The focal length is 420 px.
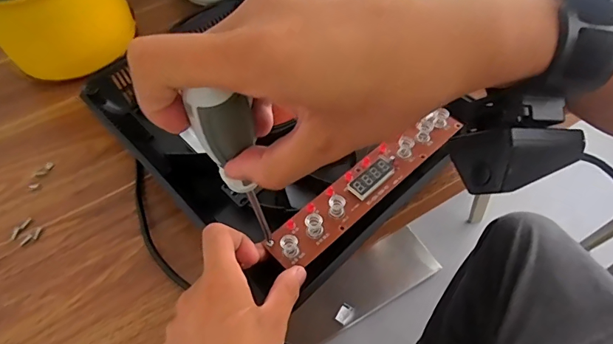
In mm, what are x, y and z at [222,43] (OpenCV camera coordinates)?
(-30, -46, 150)

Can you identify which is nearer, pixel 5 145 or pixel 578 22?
pixel 578 22

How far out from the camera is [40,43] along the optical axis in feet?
1.66

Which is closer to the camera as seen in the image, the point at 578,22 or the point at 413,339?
the point at 578,22

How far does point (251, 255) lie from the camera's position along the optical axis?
0.29 metres

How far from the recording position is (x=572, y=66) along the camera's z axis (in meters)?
0.17

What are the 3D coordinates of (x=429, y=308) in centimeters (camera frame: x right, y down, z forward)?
(31.2, 34.6, 105.8)

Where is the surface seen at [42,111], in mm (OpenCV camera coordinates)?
(-324, -74, 513)

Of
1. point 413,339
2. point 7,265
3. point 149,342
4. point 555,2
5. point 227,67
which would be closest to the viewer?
point 227,67

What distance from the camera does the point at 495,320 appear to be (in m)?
0.61

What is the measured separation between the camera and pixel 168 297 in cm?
36.5

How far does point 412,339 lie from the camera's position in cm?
103.5

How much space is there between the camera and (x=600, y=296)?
0.50 metres

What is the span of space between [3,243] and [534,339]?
22.59 inches

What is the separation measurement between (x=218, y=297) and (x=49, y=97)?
1.420 ft

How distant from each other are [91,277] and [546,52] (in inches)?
15.10

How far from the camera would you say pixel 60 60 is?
52.3 cm

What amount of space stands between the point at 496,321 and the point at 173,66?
620 millimetres

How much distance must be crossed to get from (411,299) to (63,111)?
900 mm

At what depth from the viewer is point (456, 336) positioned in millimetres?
656

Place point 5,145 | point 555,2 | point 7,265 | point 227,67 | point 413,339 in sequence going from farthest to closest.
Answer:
point 413,339
point 5,145
point 7,265
point 555,2
point 227,67

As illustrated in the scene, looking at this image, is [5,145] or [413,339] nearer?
[5,145]

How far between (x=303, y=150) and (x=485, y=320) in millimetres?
564
